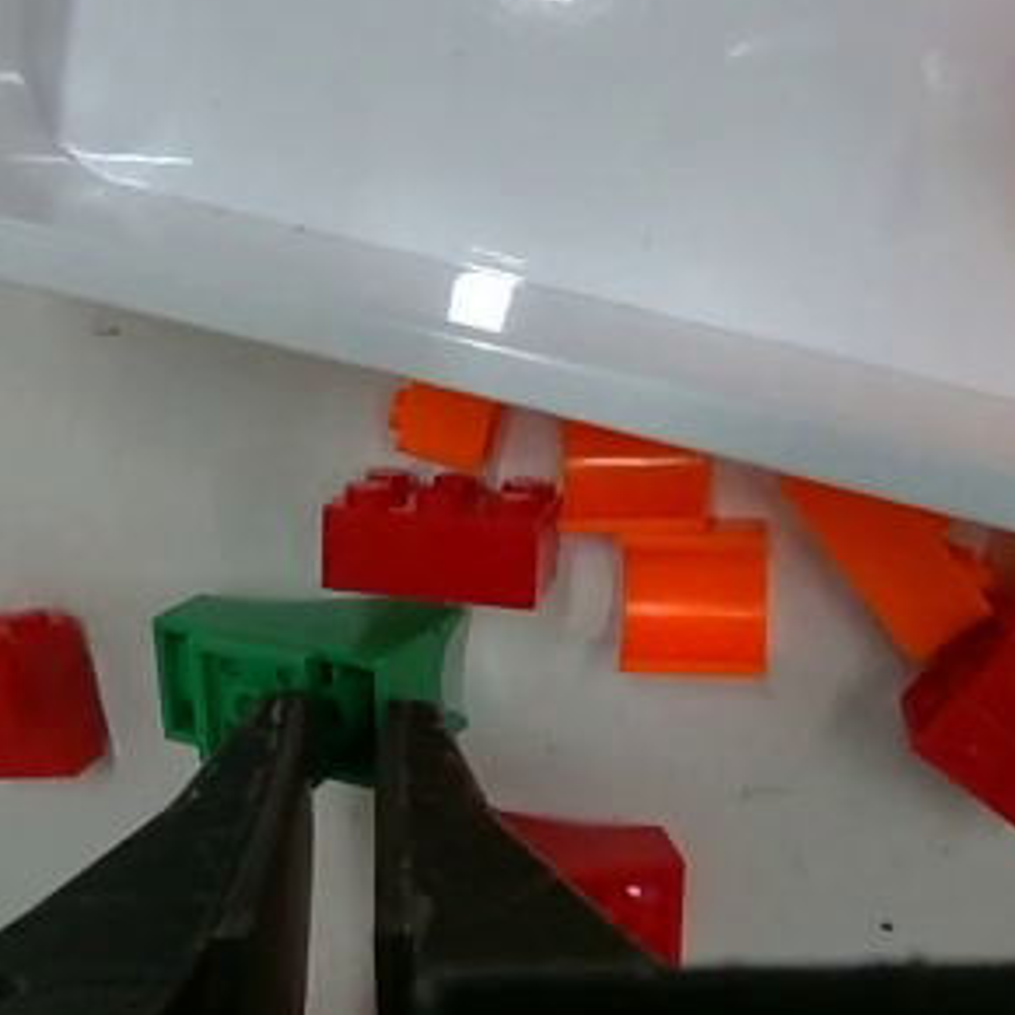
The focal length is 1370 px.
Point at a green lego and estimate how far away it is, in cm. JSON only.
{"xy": [362, 656], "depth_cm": 13.8}
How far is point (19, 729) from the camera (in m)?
0.171
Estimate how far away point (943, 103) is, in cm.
13.0
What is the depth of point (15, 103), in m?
0.147
